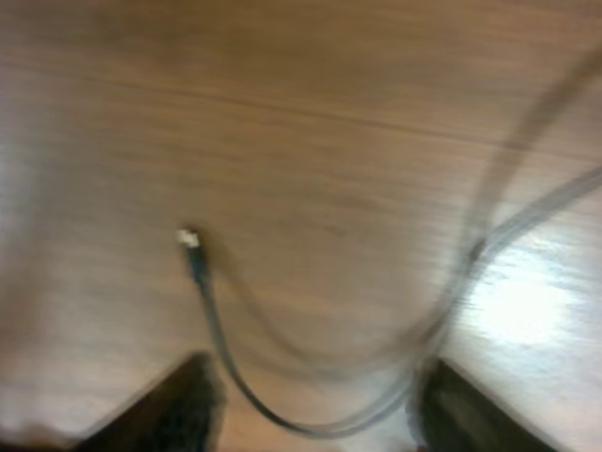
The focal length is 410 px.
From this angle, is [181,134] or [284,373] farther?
[284,373]

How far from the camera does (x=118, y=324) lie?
236 millimetres

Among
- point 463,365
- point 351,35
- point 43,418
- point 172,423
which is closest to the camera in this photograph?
point 172,423

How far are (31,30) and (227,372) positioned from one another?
0.645 feet

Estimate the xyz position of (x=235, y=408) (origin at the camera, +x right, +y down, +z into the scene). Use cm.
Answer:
(-4.1, 11.5, 25.9)

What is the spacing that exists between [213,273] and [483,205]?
0.142 meters

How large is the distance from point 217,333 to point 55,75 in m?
0.150

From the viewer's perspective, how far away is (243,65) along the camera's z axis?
0.175 m

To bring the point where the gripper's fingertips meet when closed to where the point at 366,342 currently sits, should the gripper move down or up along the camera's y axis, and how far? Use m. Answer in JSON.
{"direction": "down", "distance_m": 0.032}

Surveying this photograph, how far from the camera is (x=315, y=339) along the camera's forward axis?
0.233m

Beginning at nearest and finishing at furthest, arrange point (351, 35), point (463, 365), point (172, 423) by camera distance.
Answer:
1. point (172, 423)
2. point (351, 35)
3. point (463, 365)

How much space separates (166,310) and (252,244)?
0.066 meters

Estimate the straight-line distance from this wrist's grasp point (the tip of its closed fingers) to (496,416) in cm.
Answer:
4.2

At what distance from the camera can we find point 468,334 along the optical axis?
0.744 feet

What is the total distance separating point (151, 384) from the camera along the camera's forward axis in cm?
25.4

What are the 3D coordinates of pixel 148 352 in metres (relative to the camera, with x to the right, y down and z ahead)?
(-0.089, 0.074, 0.243)

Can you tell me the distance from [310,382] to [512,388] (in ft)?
0.407

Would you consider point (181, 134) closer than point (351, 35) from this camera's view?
No

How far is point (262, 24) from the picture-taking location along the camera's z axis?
16.8cm

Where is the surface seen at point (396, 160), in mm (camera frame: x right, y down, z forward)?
(45, -31, 188)

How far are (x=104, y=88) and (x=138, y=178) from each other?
4.2 cm

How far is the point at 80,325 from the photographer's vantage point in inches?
9.35

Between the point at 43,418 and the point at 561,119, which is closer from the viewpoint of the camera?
the point at 561,119

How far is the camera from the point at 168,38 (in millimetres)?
172

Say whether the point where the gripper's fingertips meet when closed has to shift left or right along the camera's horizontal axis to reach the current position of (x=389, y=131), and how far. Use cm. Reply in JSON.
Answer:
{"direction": "right", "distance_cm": 3.6}

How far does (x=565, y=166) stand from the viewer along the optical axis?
184mm

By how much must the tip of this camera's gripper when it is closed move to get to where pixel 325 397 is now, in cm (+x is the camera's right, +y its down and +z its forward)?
(1.1, 7.1, 15.6)
